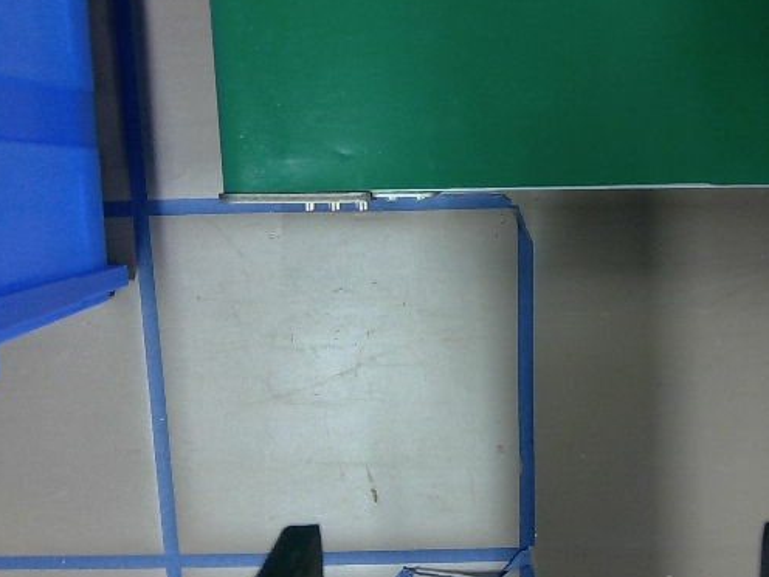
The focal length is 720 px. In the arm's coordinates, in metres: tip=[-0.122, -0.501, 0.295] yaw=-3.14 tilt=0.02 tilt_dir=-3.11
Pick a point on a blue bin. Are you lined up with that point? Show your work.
Blue bin: at (51, 273)
Where the gripper would land: (507, 316)
Error right in the image ≈ -0.249 m
Error up in the image ≈ 0.039 m
Image right, in the arm's axes = (cos(yaw), sin(yaw)) = (cos(-3.14), sin(-3.14)) = (-1.000, -0.002)
Image up, in the arm's axes = (-sin(yaw), cos(yaw)) = (0.002, -1.000)
Move = error right × image right + error up × image up = -0.249 × (-1.000, -0.002) + 0.039 × (0.002, -1.000) = (0.249, -0.039) m
Goal = tip + move = (-0.122, -0.501) + (0.249, -0.039) = (0.127, -0.540) m
Length of the move = √(0.249² + (-0.039)²) = 0.252 m
Lined up (within 0.02 m)? 0.252 ≥ 0.02, so no
